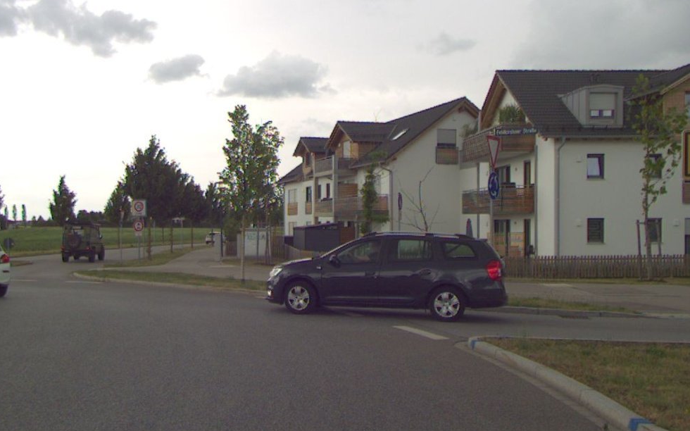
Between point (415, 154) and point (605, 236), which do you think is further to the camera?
point (415, 154)

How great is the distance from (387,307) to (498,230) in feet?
75.6

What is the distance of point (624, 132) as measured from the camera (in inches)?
1332

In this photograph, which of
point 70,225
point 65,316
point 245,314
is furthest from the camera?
point 70,225

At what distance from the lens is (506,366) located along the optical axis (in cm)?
809

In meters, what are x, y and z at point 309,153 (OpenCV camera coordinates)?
(-3.09, -4.99, 58.22)

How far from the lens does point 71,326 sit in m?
9.77

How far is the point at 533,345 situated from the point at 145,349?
4795mm

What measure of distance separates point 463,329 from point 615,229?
26021 millimetres

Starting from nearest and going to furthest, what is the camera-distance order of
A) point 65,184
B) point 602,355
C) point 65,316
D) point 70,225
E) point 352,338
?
point 602,355, point 352,338, point 65,316, point 70,225, point 65,184

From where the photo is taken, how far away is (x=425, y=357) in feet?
27.1

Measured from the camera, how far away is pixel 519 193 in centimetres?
3596

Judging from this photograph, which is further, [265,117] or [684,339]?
[265,117]

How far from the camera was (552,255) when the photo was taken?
29.9 meters

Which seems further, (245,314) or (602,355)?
(245,314)

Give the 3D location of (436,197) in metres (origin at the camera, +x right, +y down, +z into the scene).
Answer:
(5.81, -1.10, 46.56)

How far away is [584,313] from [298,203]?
4778 cm

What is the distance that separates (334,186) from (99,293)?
34.3 meters

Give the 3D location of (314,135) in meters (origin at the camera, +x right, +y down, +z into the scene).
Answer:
(-2.74, -6.50, 59.34)

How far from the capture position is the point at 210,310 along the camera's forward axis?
1251 centimetres

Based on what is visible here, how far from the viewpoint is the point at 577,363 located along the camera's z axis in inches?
311

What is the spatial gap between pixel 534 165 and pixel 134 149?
20965 millimetres

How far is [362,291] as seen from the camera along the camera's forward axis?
12.6 metres
